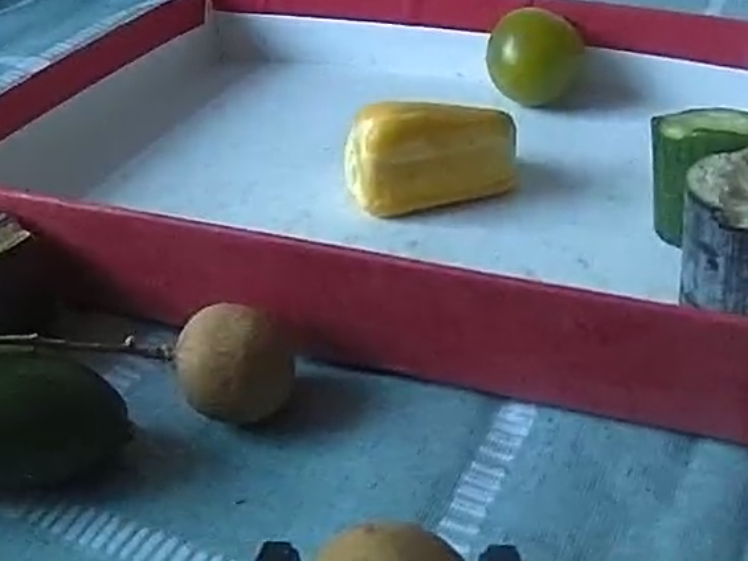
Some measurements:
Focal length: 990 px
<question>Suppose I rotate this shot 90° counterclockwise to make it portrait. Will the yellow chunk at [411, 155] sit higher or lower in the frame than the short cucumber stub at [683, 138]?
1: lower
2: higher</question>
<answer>1</answer>
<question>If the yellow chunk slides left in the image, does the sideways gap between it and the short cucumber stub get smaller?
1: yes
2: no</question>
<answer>2</answer>
